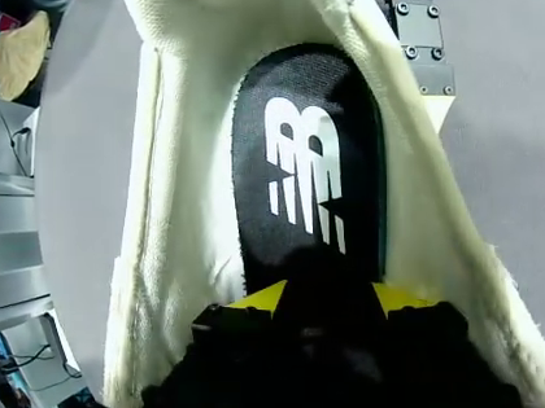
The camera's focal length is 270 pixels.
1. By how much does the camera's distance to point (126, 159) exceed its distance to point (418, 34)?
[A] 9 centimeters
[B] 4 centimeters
[A]
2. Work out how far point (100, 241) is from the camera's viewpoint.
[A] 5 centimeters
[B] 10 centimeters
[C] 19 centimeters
[C]
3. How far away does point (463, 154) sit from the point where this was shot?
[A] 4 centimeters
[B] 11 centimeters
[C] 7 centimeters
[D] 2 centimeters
[B]
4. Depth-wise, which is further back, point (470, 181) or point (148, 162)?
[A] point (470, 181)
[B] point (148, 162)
[A]
